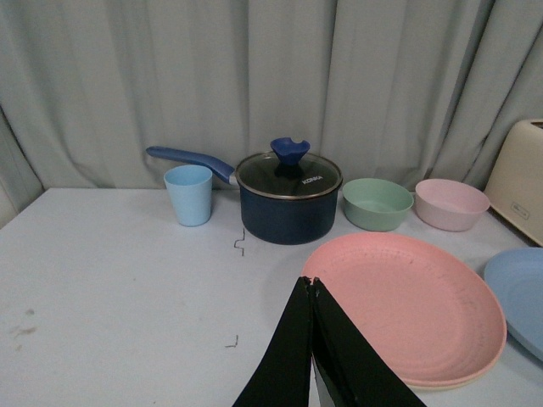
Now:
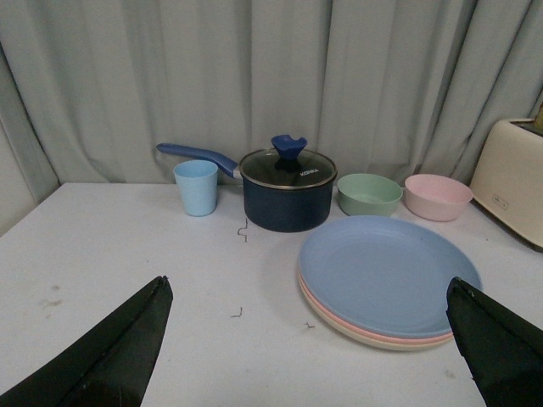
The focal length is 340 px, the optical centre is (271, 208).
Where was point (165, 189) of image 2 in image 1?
[157, 195]
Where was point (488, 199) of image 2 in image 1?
[506, 207]
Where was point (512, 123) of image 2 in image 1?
[533, 124]
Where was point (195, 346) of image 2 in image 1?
[184, 384]
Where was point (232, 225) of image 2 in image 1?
[228, 236]
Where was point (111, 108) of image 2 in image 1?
[96, 109]
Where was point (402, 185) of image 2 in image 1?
[412, 190]
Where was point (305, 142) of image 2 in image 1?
[307, 145]
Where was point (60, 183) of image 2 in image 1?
[44, 189]
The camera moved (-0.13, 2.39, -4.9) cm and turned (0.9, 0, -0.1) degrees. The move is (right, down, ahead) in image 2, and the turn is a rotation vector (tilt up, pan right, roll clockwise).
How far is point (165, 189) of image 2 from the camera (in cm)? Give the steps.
In image 1: (157, 195)
Lens distortion: small
With the camera's turn undone = (157, 195) rotated by (-0.9, 0, 0.1) degrees = (157, 200)
Shift in y = 200 - 189 = 11 px
Pixels from centre = 200 - 208 = -8 px
Depth = (focal length · move down - pixels from centre · move ahead) / shift = (340 · 2.39 - (-8) · (-4.9)) / 11 = (812.6 - 39.2) / 11 = 773.4 / 11 = 70.3 cm
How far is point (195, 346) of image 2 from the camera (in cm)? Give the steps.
In image 1: (184, 384)
Lens distortion: small
With the camera's turn undone = (184, 384) rotated by (-0.9, 0, 0.1) degrees = (183, 391)
Shift in y = 391 - 346 = 45 px
Pixels from centre = 391 - 208 = 183 px
Depth = (focal length · move down - pixels from centre · move ahead) / shift = (340 · 2.39 - 183 · (-4.9)) / 45 = (812.6 - (-896.7)) / 45 = 1709.3 / 45 = 38.0 cm
